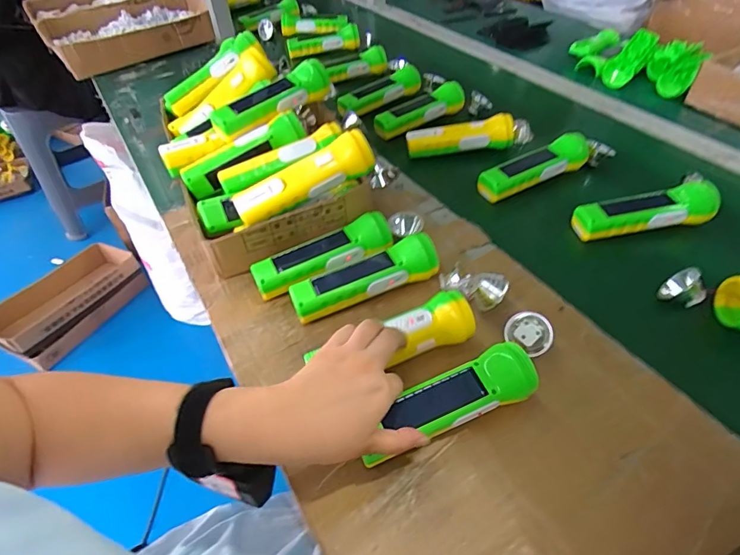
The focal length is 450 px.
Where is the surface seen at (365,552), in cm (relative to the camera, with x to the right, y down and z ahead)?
(-0.3, 20.6, 33.9)

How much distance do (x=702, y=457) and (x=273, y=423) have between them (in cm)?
34.8

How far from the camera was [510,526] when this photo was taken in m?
0.347

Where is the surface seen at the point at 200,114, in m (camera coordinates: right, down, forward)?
(-0.248, -0.238, 0.659)

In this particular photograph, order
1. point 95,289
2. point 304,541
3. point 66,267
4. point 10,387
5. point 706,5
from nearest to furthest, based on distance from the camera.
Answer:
point 10,387 → point 304,541 → point 706,5 → point 95,289 → point 66,267

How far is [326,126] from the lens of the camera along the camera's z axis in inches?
22.55

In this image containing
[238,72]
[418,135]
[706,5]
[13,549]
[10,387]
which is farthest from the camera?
[706,5]

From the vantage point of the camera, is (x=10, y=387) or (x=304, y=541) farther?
(x=304, y=541)

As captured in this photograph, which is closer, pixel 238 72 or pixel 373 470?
pixel 373 470

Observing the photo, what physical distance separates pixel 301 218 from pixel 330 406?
0.850ft

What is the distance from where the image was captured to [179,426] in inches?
12.36

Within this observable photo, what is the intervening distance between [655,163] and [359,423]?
84.0cm

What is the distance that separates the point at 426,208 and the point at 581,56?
0.571 metres

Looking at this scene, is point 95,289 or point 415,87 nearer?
point 415,87

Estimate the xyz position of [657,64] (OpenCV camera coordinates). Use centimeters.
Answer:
(54.2, -40.2, 85.2)

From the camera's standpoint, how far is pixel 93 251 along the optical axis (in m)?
1.493

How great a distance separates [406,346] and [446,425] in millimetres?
79

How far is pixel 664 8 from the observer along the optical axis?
1.197 m

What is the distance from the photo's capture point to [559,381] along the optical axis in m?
0.425

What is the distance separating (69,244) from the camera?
1.653 meters

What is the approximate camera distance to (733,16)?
111.7cm

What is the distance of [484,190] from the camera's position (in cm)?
63.0

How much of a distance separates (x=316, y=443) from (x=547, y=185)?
0.560 metres
